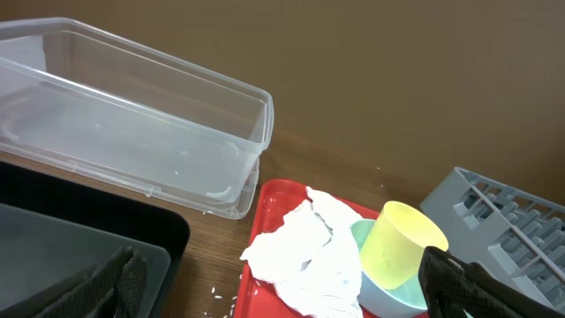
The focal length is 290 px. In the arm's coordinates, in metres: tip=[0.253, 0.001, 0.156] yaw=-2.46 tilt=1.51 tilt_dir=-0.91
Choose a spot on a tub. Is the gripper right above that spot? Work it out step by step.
Tub: pixel (132, 132)
Going straight down, the gripper lands: below the picture
Error right in the picture ≈ -0.130 m
Error up in the picture ≈ 0.207 m
Picture right, in the arm's axes = (cos(yaw), sin(yaw)) = (cos(-2.46), sin(-2.46)) = (-0.777, -0.630)
Picture up, in the arm's axes = (-sin(yaw), cos(yaw)) = (0.630, -0.777)
Move = error right × picture right + error up × picture up = -0.130 × (-0.777, -0.630) + 0.207 × (0.630, -0.777) = (0.231, -0.079) m
New position = tip + move = (0.253, 0.001) + (0.231, -0.079) = (0.484, -0.078) m
Distance to move = √(0.231² + (-0.079)²) = 0.244 m
Lined up (within 0.02 m)? 0.244 ≥ 0.02, so no
